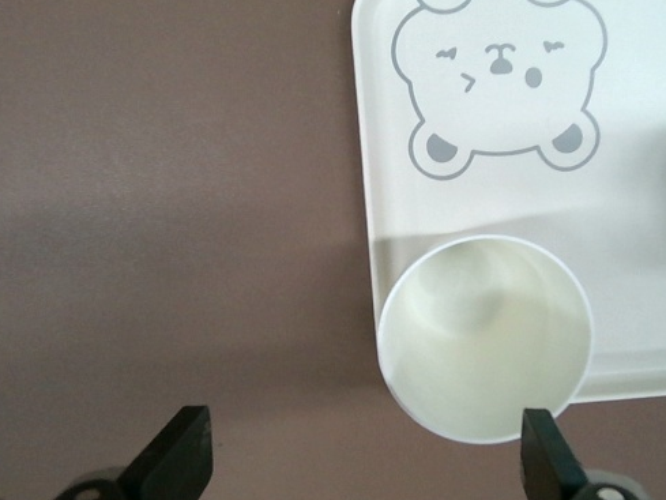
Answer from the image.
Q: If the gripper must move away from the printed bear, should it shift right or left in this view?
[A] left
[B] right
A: A
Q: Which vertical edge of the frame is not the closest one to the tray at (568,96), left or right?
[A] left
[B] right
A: A
